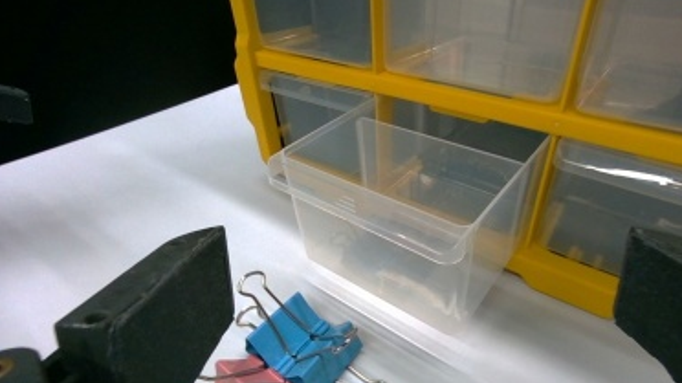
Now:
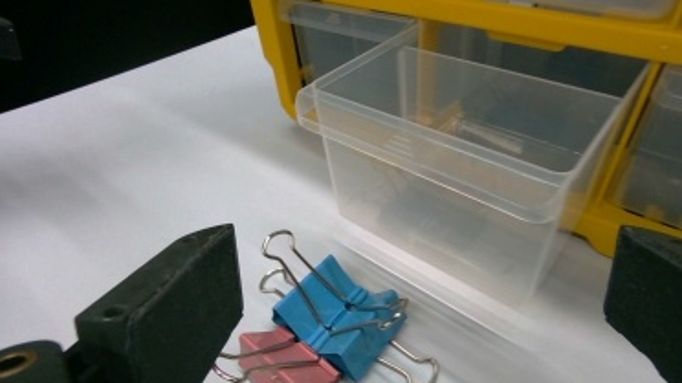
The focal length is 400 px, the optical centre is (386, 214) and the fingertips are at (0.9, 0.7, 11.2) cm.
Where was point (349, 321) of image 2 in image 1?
[312, 349]
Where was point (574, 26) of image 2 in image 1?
[493, 105]
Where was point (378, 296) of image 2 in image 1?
[337, 327]
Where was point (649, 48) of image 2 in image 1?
[547, 124]
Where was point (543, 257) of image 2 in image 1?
[465, 292]
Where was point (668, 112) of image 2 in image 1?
[566, 174]
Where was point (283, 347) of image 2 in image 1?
[253, 372]
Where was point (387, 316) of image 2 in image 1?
[341, 342]
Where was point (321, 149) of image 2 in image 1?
[291, 202]
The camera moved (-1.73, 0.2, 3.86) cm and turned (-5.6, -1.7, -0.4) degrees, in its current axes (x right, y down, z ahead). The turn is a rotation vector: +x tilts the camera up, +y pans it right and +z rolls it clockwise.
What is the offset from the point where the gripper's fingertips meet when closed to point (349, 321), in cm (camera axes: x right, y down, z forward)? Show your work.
Same point in image 1: (312, 349)
Lens distortion: small
With the camera's turn undone = (312, 349) rotated by (5.6, 1.7, 0.4) degrees = (325, 306)
Disparity in x = 325 - 349 = -24 px
Pixels from centre = 325 - 386 = -61 px
Depth = (focal length · move right - pixels from centre · move ahead) / disparity = (400 · (-1.73) - (-61) · 3.86) / (-24) = (-692 - (-235.46)) / (-24) = -456.54 / (-24) = 19.0 cm
Right of the camera = (x - centre x) · depth / focal length = (349 - 386) · 19.0 / 400 = -1.8 cm
Down from the camera = (y - centre y) · depth / focal length = (321 - 214) · 19.0 / 400 = 5.1 cm
Offset = (right, down, depth) - fingertips = (-1.8, 5.1, 19.0) - (0.9, 0.7, 11.2) = (-2.7, 4.4, 7.8) cm
Between the fingers? no
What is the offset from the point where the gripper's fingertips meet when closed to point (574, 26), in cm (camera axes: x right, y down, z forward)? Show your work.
Same point in image 1: (493, 105)
Lens distortion: small
With the camera's turn undone = (493, 105) rotated by (5.6, 1.7, 0.4) degrees = (510, 61)
Disparity in x = 510 - 574 = -64 px
Pixels from centre = 510 - 386 = 124 px
Depth = (focal length · move right - pixels from centre · move ahead) / disparity = (400 · (-1.73) - 124 · 3.86) / (-64) = (-692 - 478.64) / (-64) = -1170.64 / (-64) = 18.3 cm
Right of the camera = (x - centre x) · depth / focal length = (574 - 386) · 18.3 / 400 = 8.6 cm
Down from the camera = (y - centre y) · depth / focal length = (26 - 214) · 18.3 / 400 = -8.6 cm
Offset = (right, down, depth) - fingertips = (8.6, -8.6, 18.3) - (0.9, 0.7, 11.2) = (7.7, -9.3, 7.1) cm
Between the fingers? no
